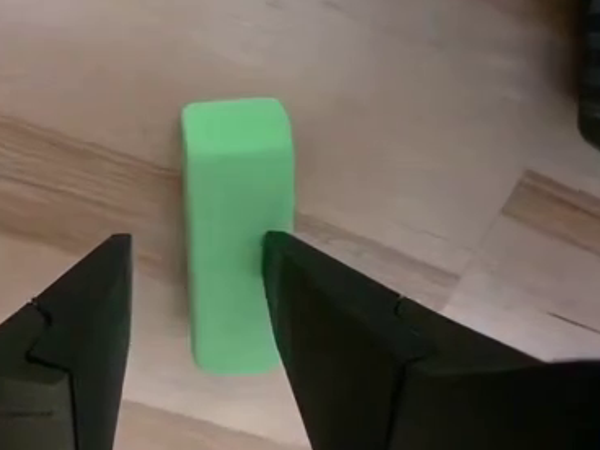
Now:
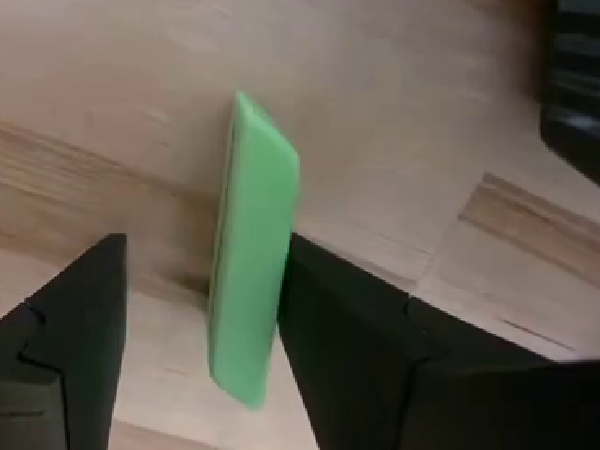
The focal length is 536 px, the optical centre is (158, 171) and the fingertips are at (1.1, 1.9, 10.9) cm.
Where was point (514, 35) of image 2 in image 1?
[548, 36]
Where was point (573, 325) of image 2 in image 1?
out of view
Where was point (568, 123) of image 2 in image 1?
out of view
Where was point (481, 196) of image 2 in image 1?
[523, 192]
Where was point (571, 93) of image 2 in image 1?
out of view
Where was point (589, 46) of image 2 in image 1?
out of view
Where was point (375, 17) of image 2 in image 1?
[409, 25]
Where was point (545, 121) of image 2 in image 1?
[583, 118]
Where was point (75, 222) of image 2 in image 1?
[131, 225]
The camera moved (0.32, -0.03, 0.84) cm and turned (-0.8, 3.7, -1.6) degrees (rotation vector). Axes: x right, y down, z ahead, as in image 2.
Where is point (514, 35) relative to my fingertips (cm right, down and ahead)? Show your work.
In image 1: (548, 36)
Lens distortion: small
Corrected for the turn = (548, 36) rotated by (0.8, -3.7, 1.6) degrees = (502, 44)
Disparity in x = 502 - 514 = -12 px
Pixels from centre = 502 - 158 = 344 px
Depth = (focal length * move right - pixels from centre * move ahead) / disparity = (536 * 0.32 - 344 * 0.84) / (-12) = (171.52 - 288.96) / (-12) = -117.44 / (-12) = 9.8 cm
Right of the camera = (x - centre x) * depth / focal length = (514 - 158) * 9.8 / 536 = 6.5 cm
Down from the camera = (y - centre y) * depth / focal length = (35 - 171) * 9.8 / 536 = -2.5 cm
From the fingertips = (right, down, depth) - fingertips = (6.5, -2.5, 9.8) - (1.1, 1.9, 10.9) = (5.4, -4.4, -1.1) cm
Would closing now pinch that exact spot? no
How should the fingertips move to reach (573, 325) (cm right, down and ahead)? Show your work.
In image 1: out of view, so can't triangulate
Depth ~ 13.2 cm
Right of the camera ~ 10.4 cm
Down from the camera ~ 3.9 cm
From the fingertips = (right, down, depth) - fingertips = (10.4, 3.9, 13.2) - (1.1, 1.9, 10.9) = (9.3, 2.0, 2.3) cm
Would closing now pinch that exact spot? no
